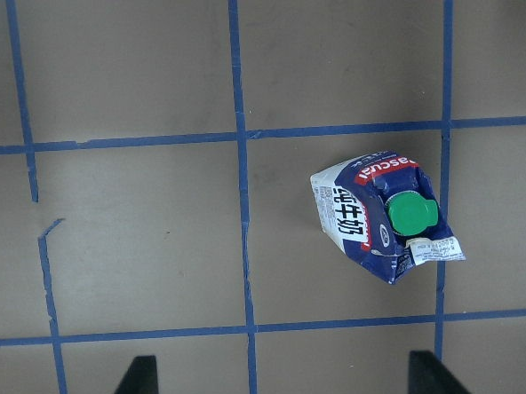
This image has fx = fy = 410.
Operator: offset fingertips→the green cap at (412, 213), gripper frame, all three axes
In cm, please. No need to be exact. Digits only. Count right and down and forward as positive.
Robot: 11, -5, 14
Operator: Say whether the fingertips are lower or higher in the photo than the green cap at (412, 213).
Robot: lower
